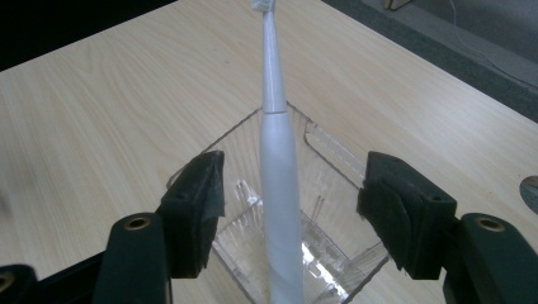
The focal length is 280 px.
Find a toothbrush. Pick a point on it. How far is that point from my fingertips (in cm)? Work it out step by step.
Where the fingertips would meet: at (290, 173), depth: about 11.2 cm
Toothbrush: at (277, 142), depth: about 16.7 cm
Forward = object depth - fingertip depth = 16.7 - 11.2 = 5.5 cm
Right of the fingertips: about -0.3 cm
Down from the fingertips: about -1.4 cm
Total distance = sqrt(forward^2 + right^2 + down^2) = sqrt(5.5^2 + (-0.3)^2 + (-1.4)^2) = 5.7 cm
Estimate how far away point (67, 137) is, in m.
0.310
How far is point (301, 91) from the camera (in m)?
0.343
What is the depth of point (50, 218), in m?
0.259
